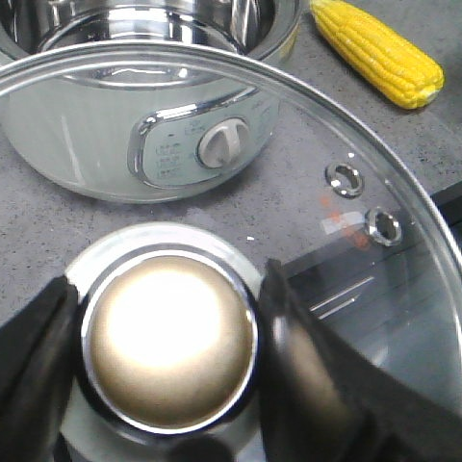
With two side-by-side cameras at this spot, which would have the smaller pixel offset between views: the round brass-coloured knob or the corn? the corn
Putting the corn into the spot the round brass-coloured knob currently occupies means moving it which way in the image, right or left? left
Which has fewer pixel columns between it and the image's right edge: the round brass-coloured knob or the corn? the corn
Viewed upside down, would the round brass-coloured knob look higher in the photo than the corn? yes
